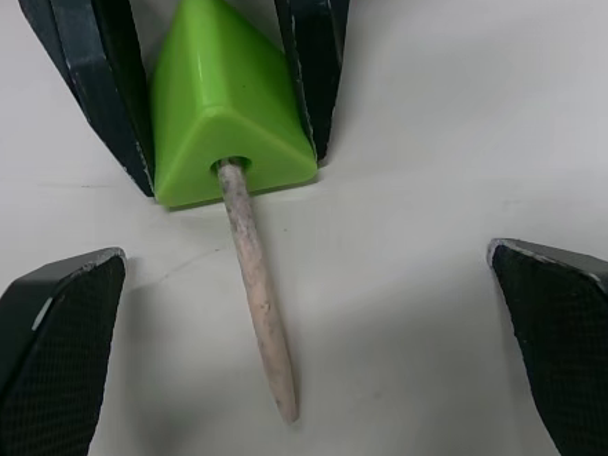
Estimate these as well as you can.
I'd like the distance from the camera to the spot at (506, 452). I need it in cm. 9.5
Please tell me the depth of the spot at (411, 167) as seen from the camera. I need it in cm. 11.0
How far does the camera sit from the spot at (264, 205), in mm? 109
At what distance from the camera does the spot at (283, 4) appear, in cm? 9.4
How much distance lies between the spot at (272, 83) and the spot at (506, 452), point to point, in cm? 7.7
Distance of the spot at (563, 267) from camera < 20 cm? yep
